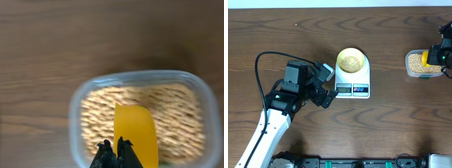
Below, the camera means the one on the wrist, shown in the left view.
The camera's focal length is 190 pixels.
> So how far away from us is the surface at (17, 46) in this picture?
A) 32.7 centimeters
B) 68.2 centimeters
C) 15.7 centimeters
A) 32.7 centimeters
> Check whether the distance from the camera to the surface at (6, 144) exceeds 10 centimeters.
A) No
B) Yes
B) Yes
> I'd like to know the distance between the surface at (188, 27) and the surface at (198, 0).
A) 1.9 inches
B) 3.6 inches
A) 1.9 inches
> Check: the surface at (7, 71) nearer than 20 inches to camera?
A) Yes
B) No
A) Yes
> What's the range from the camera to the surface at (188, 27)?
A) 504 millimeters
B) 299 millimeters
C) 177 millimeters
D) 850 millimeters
B) 299 millimeters
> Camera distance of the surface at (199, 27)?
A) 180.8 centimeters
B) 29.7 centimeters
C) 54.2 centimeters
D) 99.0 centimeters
B) 29.7 centimeters
